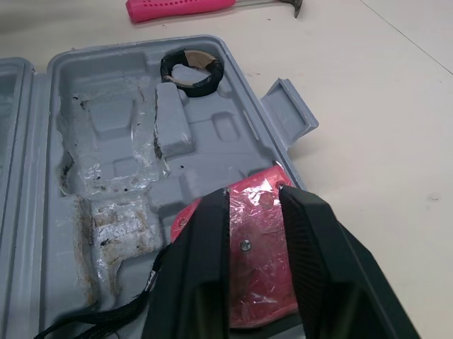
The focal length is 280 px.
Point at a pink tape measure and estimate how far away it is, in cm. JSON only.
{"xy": [248, 276], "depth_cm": 10.4}
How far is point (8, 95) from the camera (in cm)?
18.7
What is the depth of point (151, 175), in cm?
16.4
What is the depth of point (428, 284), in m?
0.145
